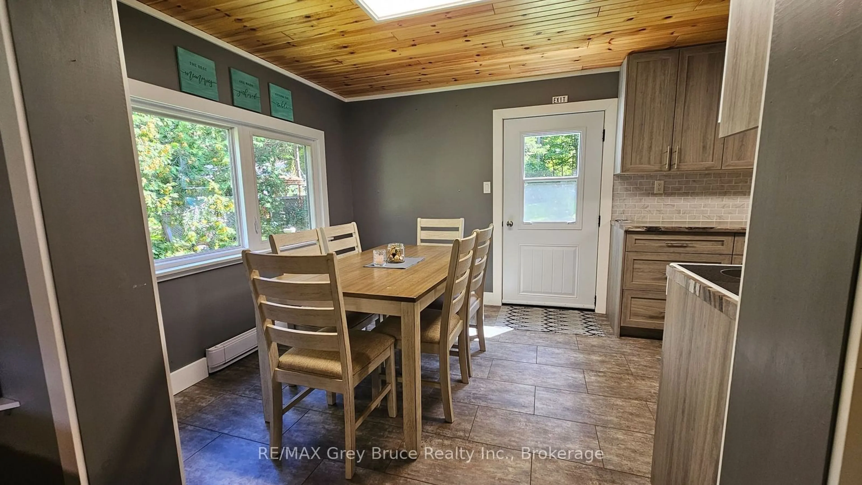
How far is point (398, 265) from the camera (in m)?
2.090
